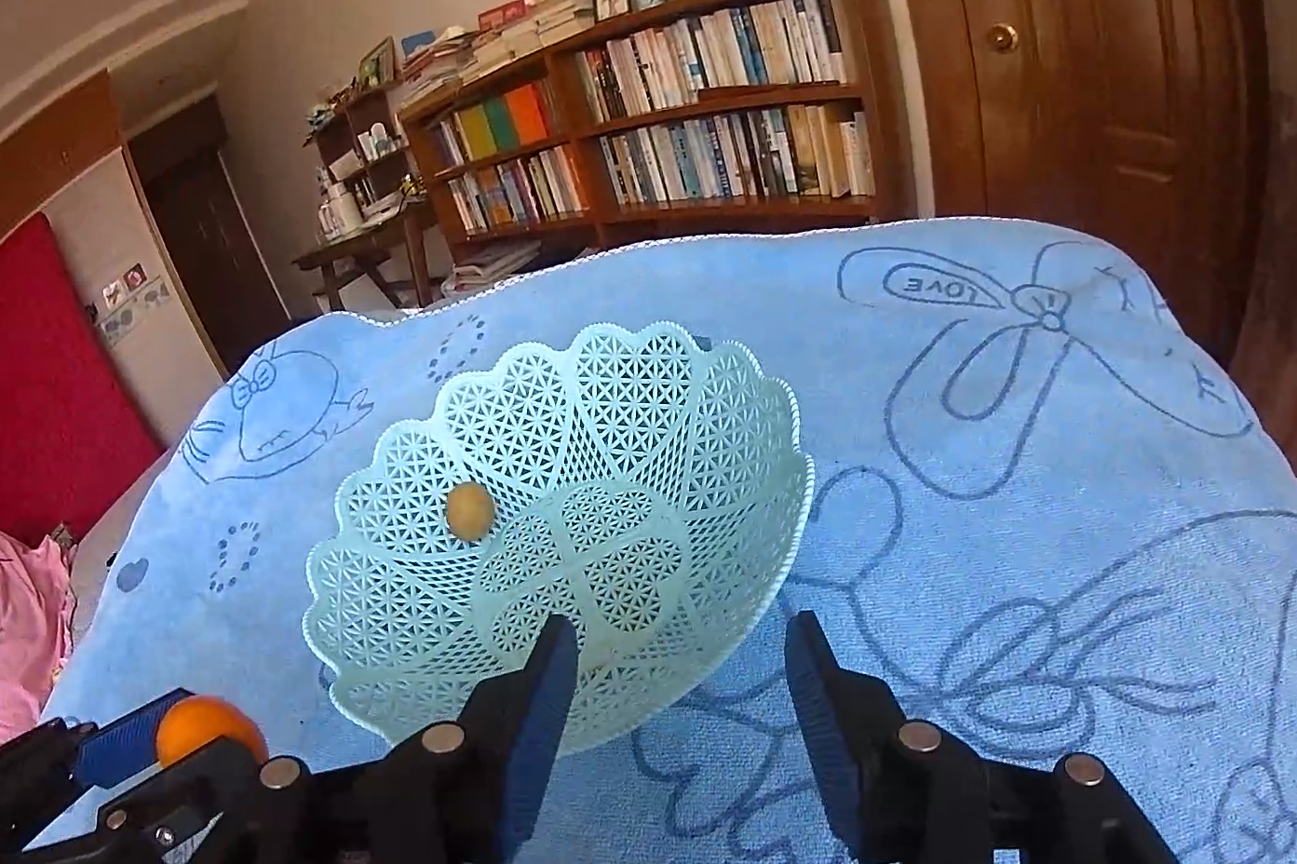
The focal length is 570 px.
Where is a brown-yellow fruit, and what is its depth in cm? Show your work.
Location: (471, 507)
Edge pixels: (469, 481), (469, 541)
Apparent span = 541 - 481 = 60 px
True span: about 3.0 cm
Depth = focal length * true span / apparent span = 570 * 3.0 / 60 = 28.5 cm
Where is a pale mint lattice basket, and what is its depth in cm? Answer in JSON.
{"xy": [647, 474], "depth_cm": 27.9}
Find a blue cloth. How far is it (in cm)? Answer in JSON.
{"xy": [1066, 541], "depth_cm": 19.8}
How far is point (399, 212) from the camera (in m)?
1.752
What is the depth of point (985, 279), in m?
0.346
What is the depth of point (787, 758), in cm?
17.1
